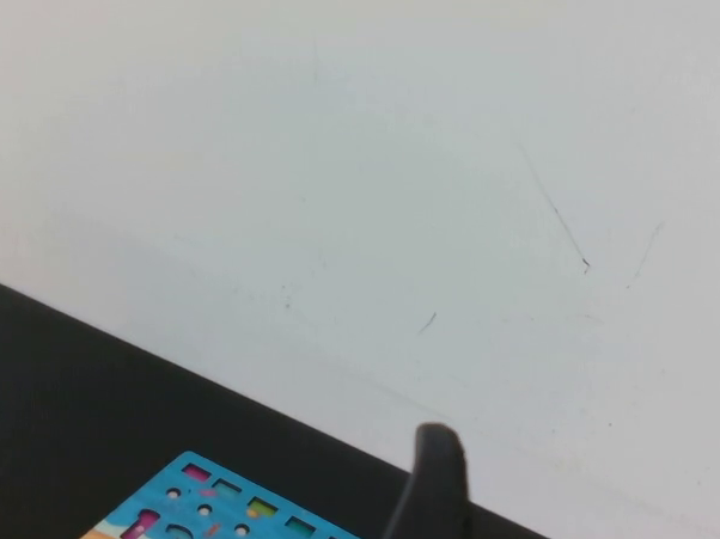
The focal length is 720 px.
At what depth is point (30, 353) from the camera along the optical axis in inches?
30.57

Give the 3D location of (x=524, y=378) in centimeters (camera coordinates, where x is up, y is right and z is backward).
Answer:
(-9.8, 14.7, -65.3)

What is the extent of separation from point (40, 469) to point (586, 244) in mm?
507

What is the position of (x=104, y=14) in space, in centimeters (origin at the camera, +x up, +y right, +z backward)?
(24.1, -24.2, -68.7)

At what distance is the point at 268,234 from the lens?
0.703m

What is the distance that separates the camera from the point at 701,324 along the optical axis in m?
0.578

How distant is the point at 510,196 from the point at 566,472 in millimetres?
265

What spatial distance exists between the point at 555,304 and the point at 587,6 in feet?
0.775

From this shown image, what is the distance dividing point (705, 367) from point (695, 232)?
114mm

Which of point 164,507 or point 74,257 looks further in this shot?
point 74,257

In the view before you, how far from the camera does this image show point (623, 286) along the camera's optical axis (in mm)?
590

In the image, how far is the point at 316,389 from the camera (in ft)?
2.455

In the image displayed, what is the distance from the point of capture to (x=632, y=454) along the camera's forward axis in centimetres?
63.9

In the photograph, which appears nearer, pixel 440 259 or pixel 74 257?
pixel 440 259

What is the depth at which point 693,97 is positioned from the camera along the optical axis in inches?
20.65

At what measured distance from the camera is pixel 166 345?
808mm

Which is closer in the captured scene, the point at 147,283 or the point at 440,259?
the point at 440,259

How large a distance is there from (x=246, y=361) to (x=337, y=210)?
212 millimetres

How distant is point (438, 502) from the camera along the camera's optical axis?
0.089m

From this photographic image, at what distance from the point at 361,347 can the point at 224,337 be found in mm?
160

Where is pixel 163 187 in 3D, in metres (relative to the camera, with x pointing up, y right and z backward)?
(0.084, -0.200, -0.732)
